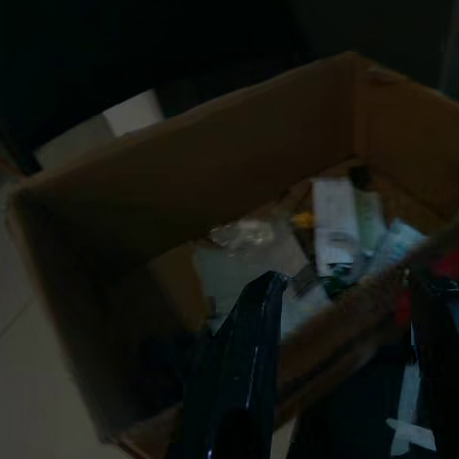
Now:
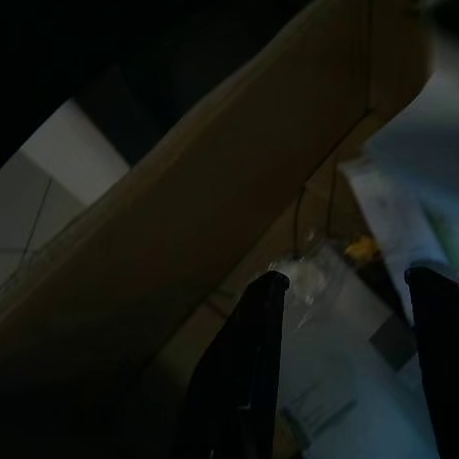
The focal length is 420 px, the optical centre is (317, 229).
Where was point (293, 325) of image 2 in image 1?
[243, 258]
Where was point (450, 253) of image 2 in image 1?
[364, 237]
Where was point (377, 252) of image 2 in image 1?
[311, 223]
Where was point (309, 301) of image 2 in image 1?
[258, 243]
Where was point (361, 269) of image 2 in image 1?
[297, 230]
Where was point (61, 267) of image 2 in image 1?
[117, 154]
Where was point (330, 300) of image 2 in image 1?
[272, 248]
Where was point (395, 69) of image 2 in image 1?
[366, 125]
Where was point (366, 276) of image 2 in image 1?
[301, 238]
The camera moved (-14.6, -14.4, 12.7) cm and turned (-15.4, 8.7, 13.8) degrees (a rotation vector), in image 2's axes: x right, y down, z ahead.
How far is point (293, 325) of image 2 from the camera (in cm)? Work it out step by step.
In image 1: (243, 258)
Lens distortion: small
With the camera's turn undone = (243, 258) rotated by (15.4, -8.7, -13.8) degrees = (170, 170)
Shift in y = 170 - 325 = -155 px
Pixels from centre = 170 - 229 = -59 px
Depth = (focal length × move down - pixels from centre × move ahead) / shift = (420 × (-14.4) - (-59) × 12.7) / (-155) = (-6048 - (-749.3)) / (-155) = -5298.7 / (-155) = 34.2 cm
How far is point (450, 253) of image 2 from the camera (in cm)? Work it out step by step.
In image 1: (364, 237)
Lens distortion: small
With the camera's turn undone = (364, 237) rotated by (15.4, -8.7, -13.8) degrees = (287, 119)
Shift in x = 287 - 450 = -163 px
Pixels from centre = 287 - 317 = -30 px
Depth = (focal length × move right - pixels from centre × move ahead) / shift = (420 × (-14.6) - (-30) × 12.7) / (-163) = (-6132 - (-381)) / (-163) = -5751 / (-163) = 35.3 cm
